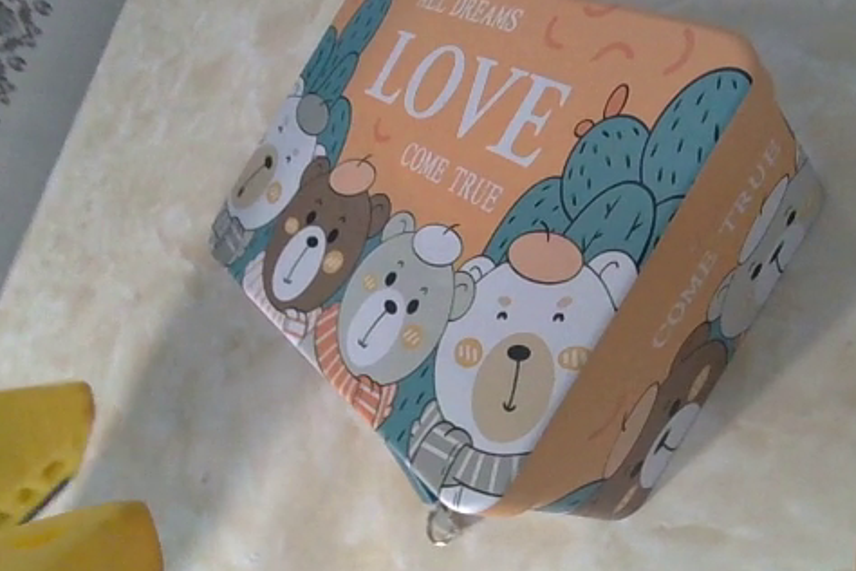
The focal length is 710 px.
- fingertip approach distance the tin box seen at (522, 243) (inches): 3.7
